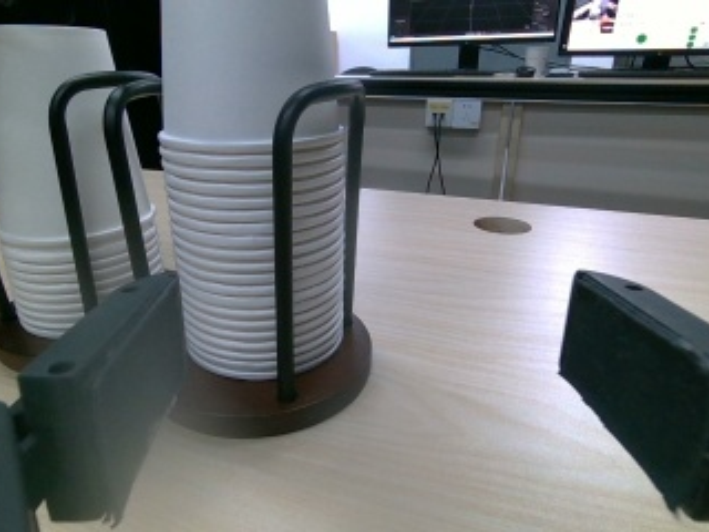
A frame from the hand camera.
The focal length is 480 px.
**Question:** Estimate depth: the spot at (371,229). Report lengths in cm. Roughly is fine.
**Answer:** around 42 centimeters

**Question:** Is the spot at (302,408) more than 10 centimeters from where the picture was taken? Return a boolean.
**Answer:** true

**Question:** Looking at this photo, what's the depth of the spot at (515,479), in cm? Roughly is fine.
**Answer:** around 17 centimeters

**Question:** What is the distance between the camera and the spot at (572,76), in cm? Roughly is fine.
**Answer:** around 148 centimeters

